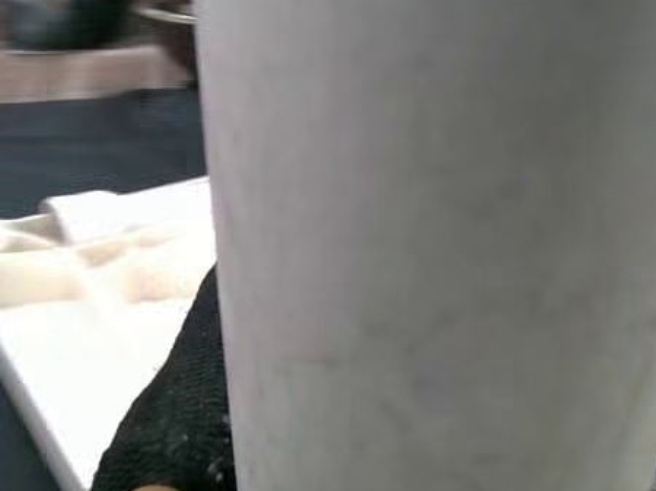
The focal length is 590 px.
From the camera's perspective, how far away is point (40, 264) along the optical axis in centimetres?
27.6

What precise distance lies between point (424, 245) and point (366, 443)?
2.1 centimetres

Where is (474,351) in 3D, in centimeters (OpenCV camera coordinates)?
(1.3, 0.9, 5.0)

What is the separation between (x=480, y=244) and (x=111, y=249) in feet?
0.892

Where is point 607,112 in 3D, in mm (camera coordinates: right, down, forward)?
(20, -10, 42)

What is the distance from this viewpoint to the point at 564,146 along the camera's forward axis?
0.043m

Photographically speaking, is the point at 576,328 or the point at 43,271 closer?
the point at 576,328

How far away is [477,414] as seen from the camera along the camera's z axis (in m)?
0.053

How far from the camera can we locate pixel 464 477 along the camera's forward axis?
0.183ft

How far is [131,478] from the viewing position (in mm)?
62

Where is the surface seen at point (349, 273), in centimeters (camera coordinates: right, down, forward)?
(0.2, 0.2, 5.0)

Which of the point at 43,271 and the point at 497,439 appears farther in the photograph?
the point at 43,271

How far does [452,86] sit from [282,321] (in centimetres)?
2.6

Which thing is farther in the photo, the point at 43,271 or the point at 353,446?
the point at 43,271

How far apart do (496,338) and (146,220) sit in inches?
11.14

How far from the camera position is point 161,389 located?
67mm

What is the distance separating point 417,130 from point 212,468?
0.041m

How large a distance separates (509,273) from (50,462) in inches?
8.72

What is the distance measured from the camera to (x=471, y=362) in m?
0.051

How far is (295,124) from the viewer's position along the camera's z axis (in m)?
0.047

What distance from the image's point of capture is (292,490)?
0.200 ft
